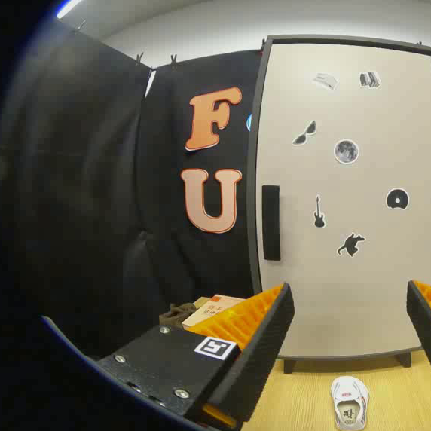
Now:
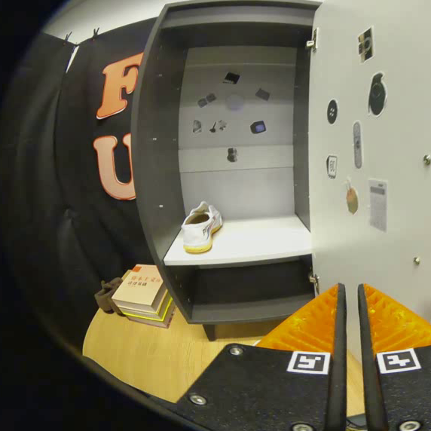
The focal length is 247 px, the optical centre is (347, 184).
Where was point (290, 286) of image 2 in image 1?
hidden
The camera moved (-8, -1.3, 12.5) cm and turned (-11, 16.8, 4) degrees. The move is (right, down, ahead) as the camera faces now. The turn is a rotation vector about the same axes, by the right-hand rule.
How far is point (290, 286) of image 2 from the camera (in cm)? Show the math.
Match in image 1: hidden, so can't triangulate
Depth by eye ≈ 59.7 cm
